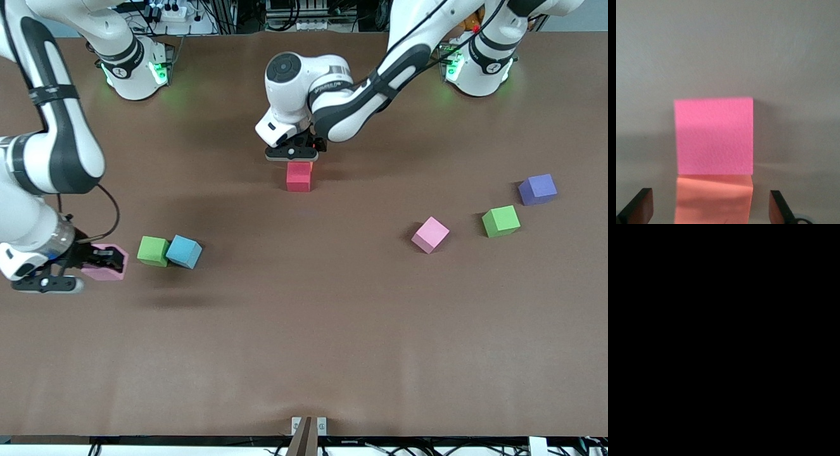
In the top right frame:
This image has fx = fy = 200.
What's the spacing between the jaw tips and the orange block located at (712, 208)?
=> That's about 0.9 centimetres.
